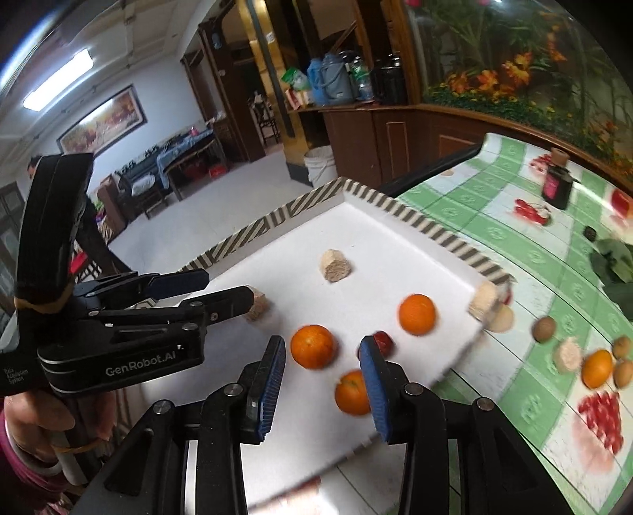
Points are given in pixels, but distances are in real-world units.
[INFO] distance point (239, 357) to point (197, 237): 216 centimeters
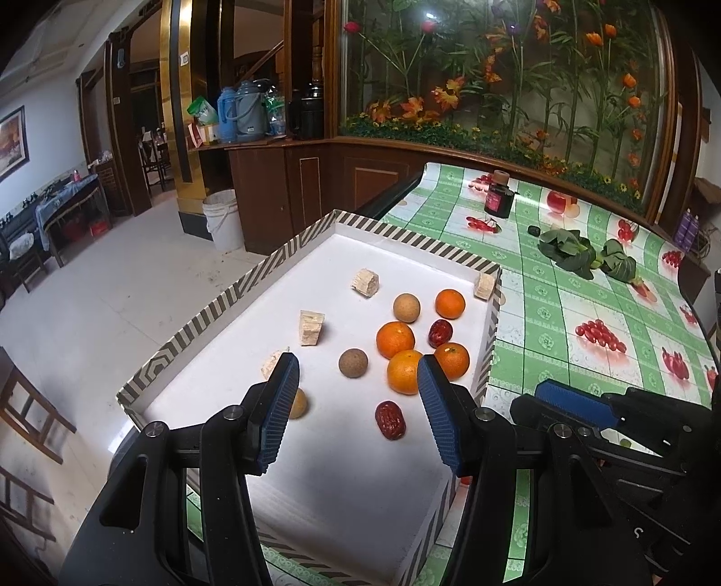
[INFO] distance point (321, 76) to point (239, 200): 90 centimeters
